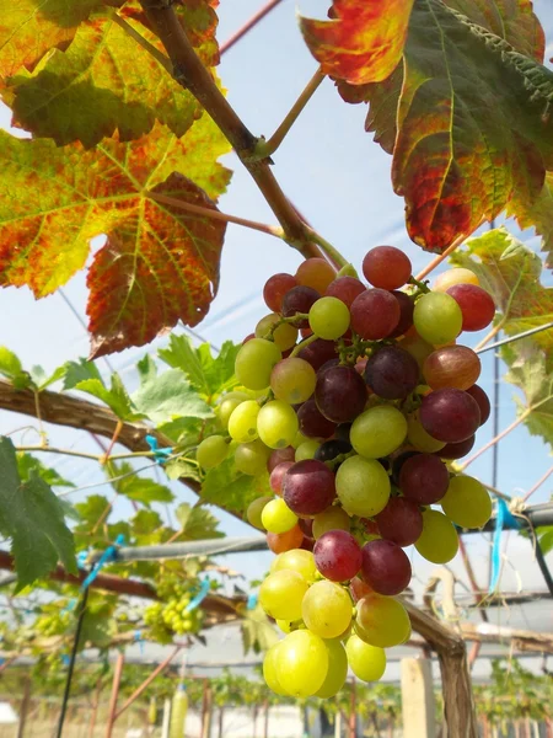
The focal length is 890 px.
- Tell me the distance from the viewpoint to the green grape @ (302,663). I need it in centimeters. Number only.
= 28.7
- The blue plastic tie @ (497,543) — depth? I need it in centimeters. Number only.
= 52.1
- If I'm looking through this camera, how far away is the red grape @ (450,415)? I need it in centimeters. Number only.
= 28.6
